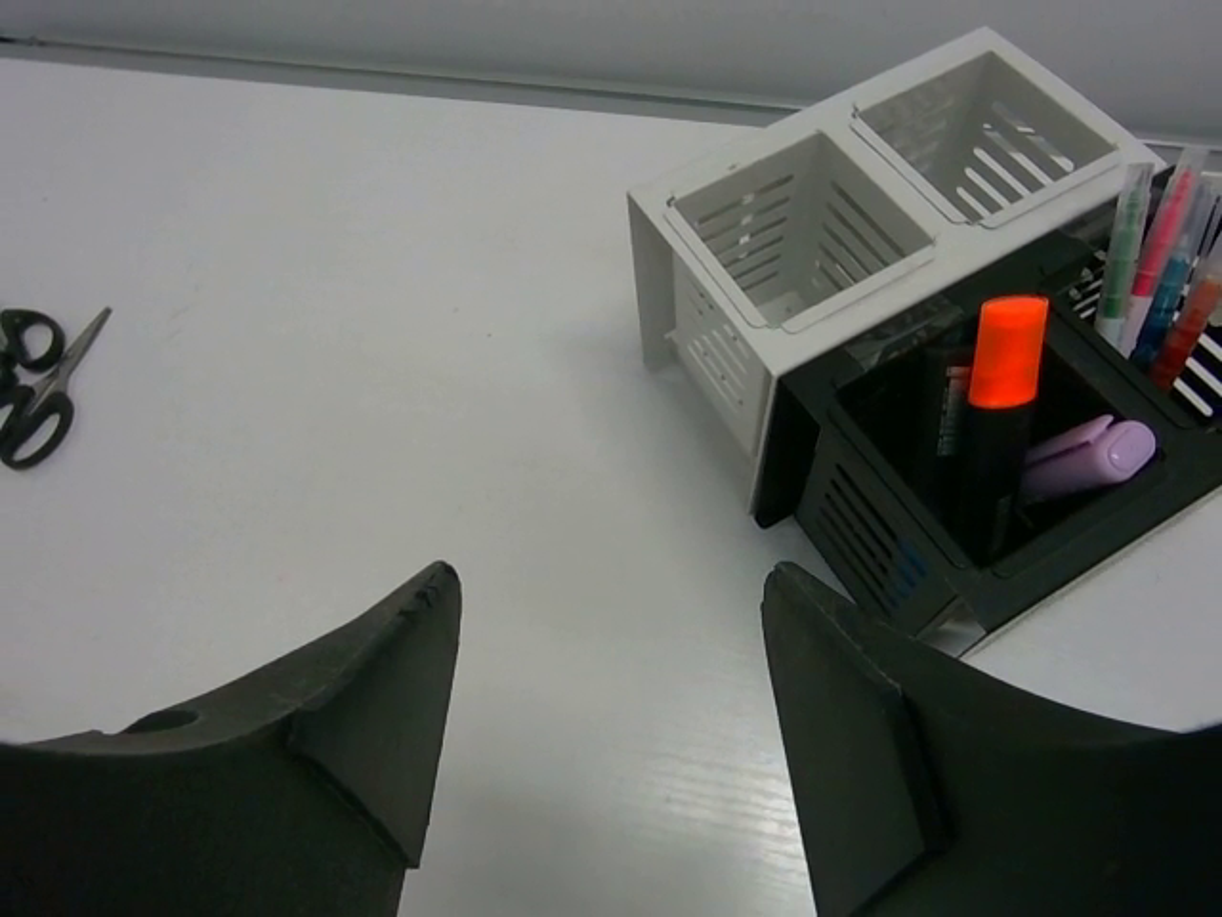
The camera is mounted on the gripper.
Q1. Nearer to camera: the orange highlighter near column 1003, row 386, or the scissors near column 35, row 405?
A1. the orange highlighter

Q2. Could a parallel gripper set to 4 centimetres close around the pink highlighter near column 1100, row 453?
A2. yes

Q3. the depth at the black container? A rough figure will do. Say it as you would aloud.
A3. thirty centimetres

Q4. From the camera, how far is the pink highlighter near column 1100, row 453? A rough figure will do. Say it as you would aloud.
A4. twenty-three centimetres

Q5. Find the distance between the black container near column 812, row 469 and the pink highlighter near column 1100, row 453. A rough figure will do. Say it as you would aloud.
A5. ten centimetres

